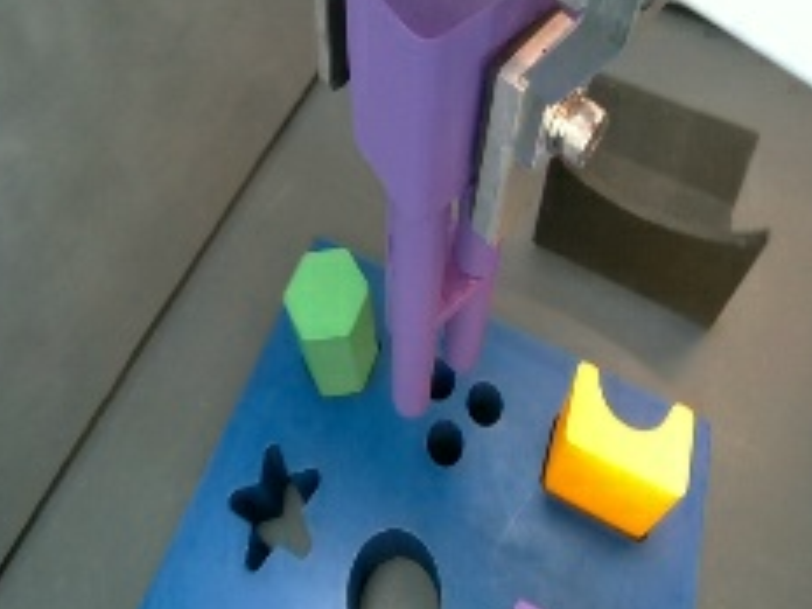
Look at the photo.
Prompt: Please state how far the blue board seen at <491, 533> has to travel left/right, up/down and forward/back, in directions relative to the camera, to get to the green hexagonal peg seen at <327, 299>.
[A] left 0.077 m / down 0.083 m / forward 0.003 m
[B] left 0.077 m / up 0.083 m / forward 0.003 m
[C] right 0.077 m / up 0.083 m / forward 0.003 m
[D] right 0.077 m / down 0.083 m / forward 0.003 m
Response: [B] left 0.077 m / up 0.083 m / forward 0.003 m

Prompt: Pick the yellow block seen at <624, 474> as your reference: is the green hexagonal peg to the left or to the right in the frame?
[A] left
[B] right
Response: [A] left

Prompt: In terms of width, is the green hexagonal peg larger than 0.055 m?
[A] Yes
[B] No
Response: [B] No

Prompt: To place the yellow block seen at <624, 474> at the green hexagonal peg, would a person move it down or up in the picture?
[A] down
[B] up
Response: [B] up

